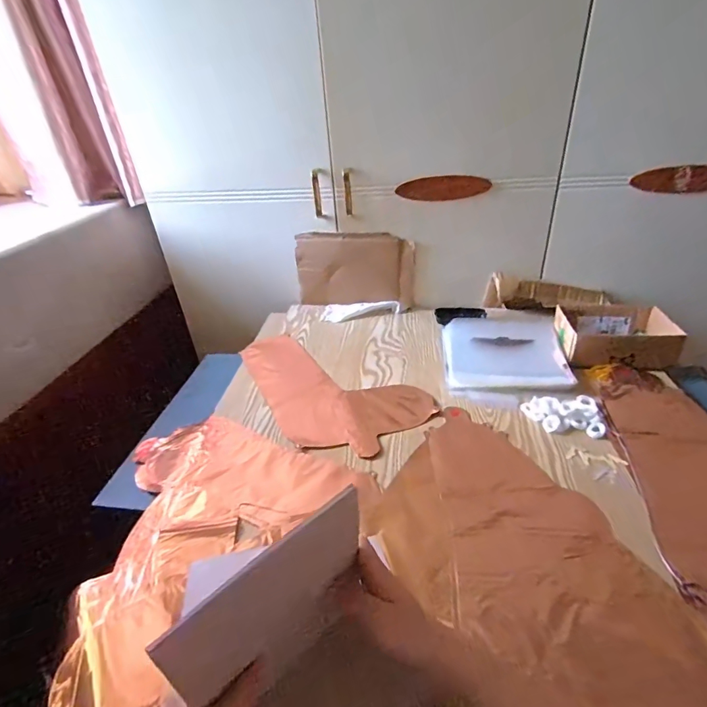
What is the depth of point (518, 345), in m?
0.852
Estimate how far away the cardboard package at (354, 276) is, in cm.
100.0
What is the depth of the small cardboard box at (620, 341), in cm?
83.0
